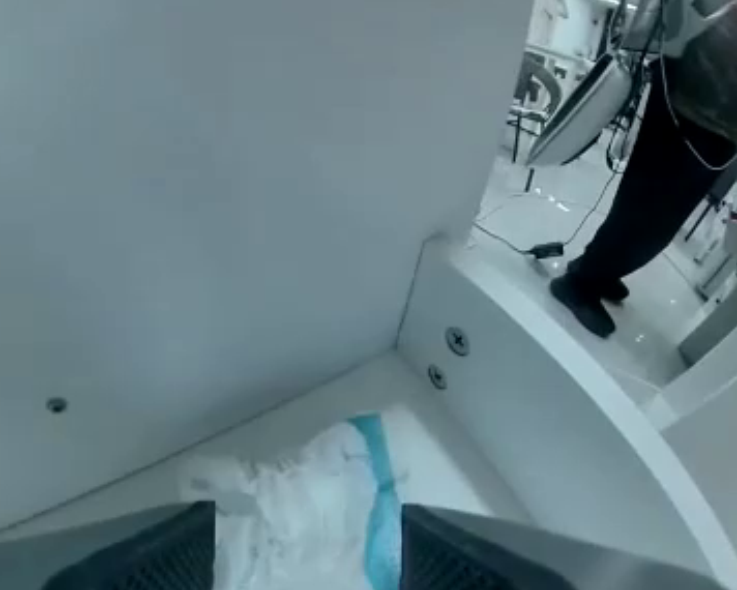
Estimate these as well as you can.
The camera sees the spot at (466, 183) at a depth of 136 millimetres.
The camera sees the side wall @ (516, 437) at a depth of 130 millimetres.
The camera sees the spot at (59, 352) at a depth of 64 millimetres.
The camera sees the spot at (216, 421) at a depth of 135 millimetres.
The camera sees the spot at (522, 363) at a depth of 119 millimetres.
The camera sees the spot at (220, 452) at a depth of 136 millimetres.
